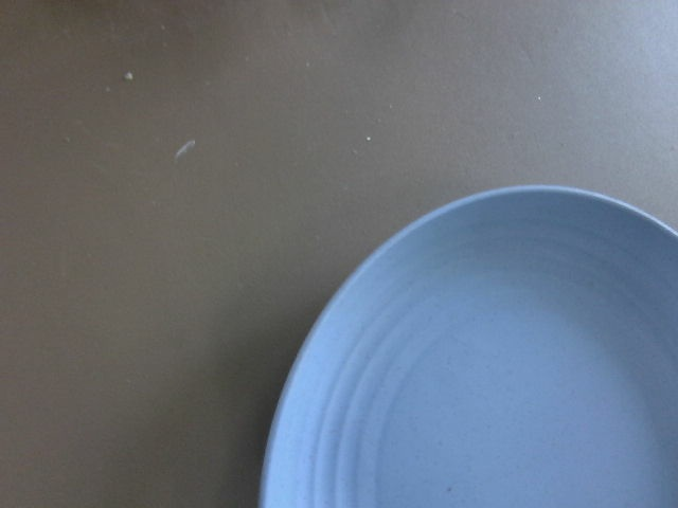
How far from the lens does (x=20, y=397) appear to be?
159mm

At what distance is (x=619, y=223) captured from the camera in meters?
0.203

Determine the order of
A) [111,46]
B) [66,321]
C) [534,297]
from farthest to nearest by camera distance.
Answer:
[534,297] > [111,46] > [66,321]

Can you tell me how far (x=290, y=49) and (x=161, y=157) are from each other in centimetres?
7.1

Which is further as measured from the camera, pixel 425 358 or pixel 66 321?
pixel 425 358

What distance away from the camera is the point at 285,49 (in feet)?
0.677

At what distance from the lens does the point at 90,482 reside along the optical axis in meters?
0.160

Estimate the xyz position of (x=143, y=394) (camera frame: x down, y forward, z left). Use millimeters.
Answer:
(47, 169, 67)

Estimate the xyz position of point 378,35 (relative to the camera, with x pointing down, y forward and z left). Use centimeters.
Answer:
(-9.9, 21.9, -1.7)

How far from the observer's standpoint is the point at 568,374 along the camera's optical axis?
21.1cm

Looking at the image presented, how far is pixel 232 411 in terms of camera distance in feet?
0.577

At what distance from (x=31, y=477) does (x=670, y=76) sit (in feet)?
1.112

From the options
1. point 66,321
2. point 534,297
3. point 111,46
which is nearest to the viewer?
point 66,321

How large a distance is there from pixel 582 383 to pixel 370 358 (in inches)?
3.81

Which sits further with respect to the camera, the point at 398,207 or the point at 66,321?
the point at 398,207

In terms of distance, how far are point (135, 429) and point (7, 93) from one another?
0.127 metres

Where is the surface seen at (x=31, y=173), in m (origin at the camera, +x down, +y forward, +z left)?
(-0.029, 0.172, 0.108)

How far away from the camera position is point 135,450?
0.543ft

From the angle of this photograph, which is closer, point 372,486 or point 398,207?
point 372,486

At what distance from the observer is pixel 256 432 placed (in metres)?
0.177

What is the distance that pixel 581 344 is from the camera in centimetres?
21.5

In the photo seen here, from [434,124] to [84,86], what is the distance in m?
0.142

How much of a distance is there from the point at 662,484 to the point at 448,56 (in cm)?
20.8
